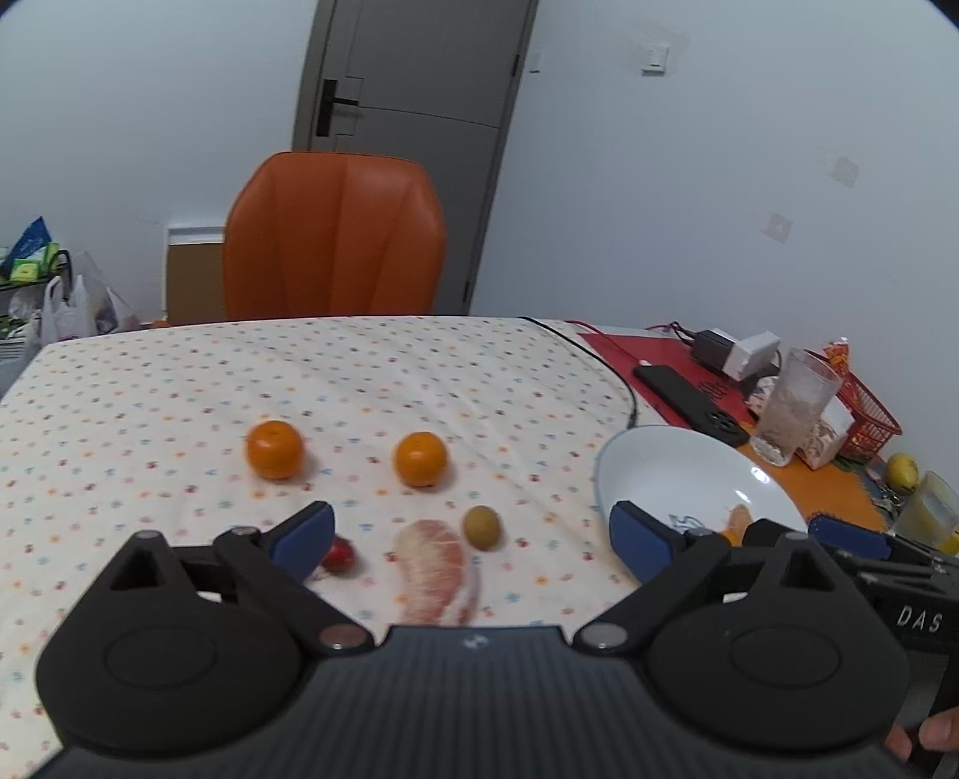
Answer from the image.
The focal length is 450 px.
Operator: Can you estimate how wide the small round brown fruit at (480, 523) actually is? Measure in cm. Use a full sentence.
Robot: The width across the small round brown fruit at (480, 523) works out to 2.5 cm.
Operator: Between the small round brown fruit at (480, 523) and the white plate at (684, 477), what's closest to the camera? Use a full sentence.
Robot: From the camera's viewpoint, the closer of the small round brown fruit at (480, 523) and the white plate at (684, 477) is the small round brown fruit.
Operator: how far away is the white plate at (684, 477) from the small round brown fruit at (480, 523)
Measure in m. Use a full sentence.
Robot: Measured point to point, the small round brown fruit at (480, 523) and the white plate at (684, 477) are 0.205 m apart.
